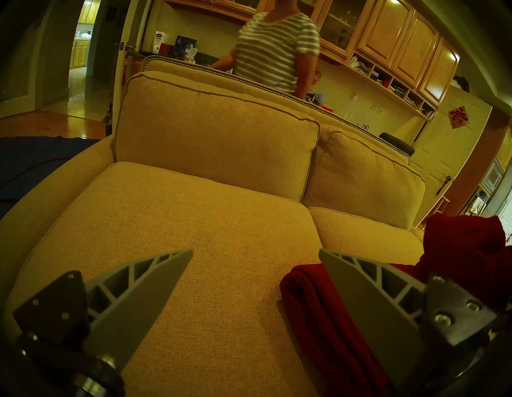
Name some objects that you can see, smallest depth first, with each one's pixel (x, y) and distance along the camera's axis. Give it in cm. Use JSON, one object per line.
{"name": "beige back cushion", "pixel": [181, 124], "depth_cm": 53.0}
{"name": "beige sofa", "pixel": [255, 180], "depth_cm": 59.5}
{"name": "beige back cushion", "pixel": [195, 72], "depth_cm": 66.3}
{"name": "beige back cushion", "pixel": [350, 174], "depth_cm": 69.2}
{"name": "wooden cabinet", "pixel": [341, 22], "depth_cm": 142.6}
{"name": "black chair", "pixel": [400, 144], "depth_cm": 147.0}
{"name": "wooden cabinet", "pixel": [415, 53], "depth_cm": 150.7}

